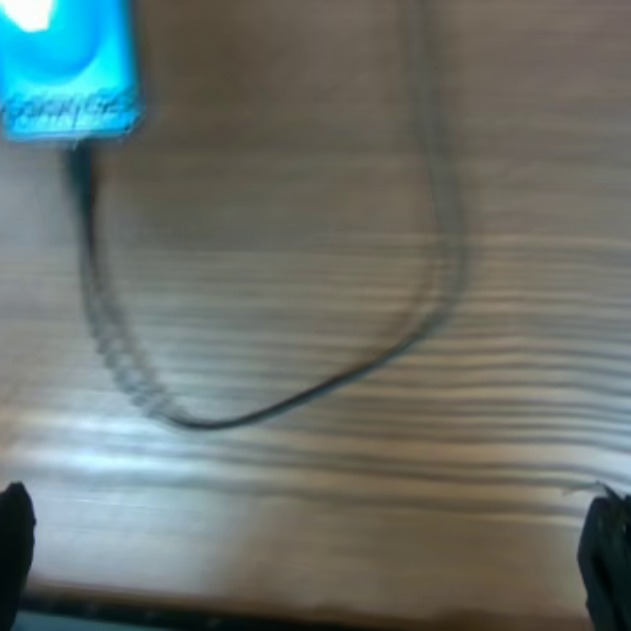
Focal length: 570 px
> you're the gripper. is the phone at [62, 58] less than 0.45 meters from your fingertips?
yes
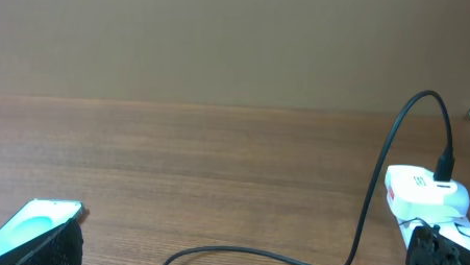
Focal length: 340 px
> you're the gripper. is the phone at [42, 215] less than 0.46 meters from your fingertips?
yes
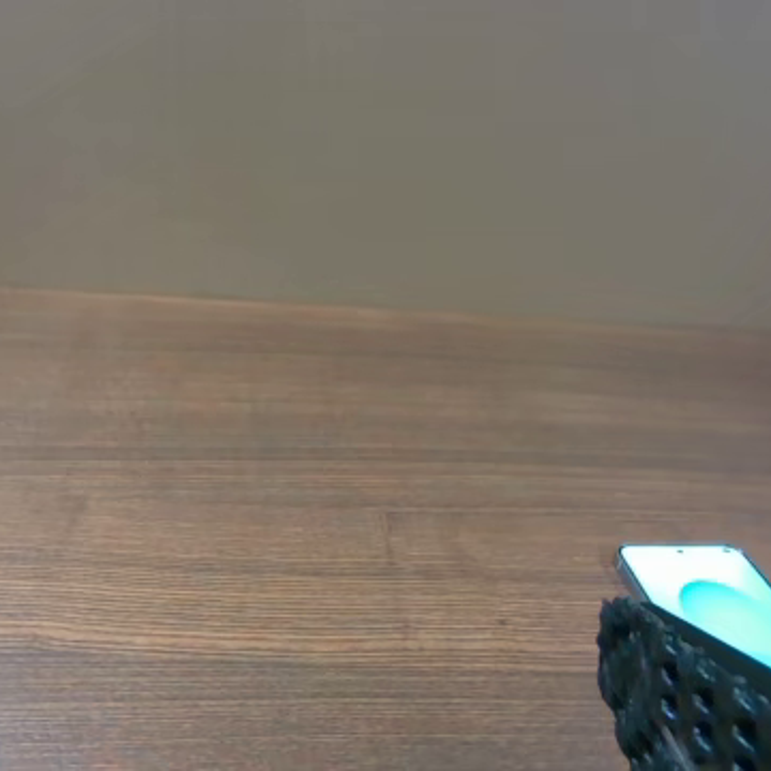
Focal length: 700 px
> you're the gripper. is the phone less than 0.2 meters from your fingertips?
no
